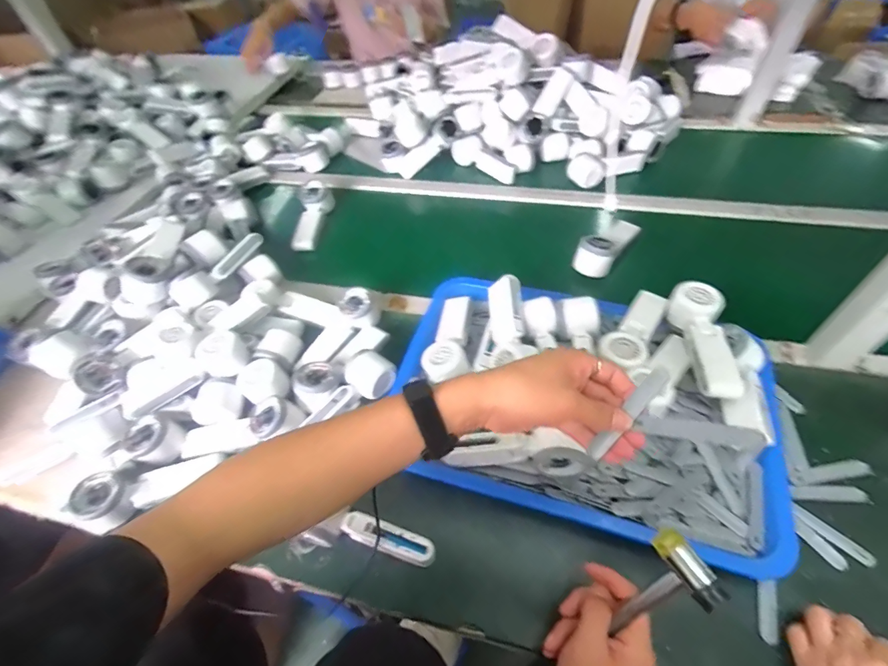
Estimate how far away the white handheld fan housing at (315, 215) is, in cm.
88.2
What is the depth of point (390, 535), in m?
0.447
